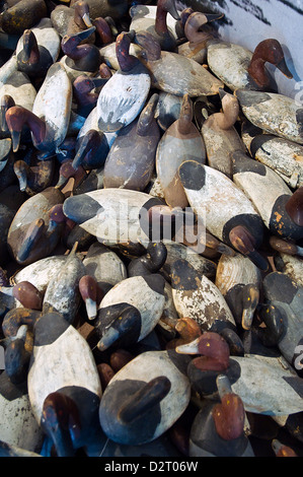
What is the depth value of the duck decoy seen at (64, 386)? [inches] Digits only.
53.4
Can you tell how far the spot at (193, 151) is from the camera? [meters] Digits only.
1.779
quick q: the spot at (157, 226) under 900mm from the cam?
Nope.
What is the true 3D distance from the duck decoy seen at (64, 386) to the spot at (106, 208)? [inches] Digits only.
21.3
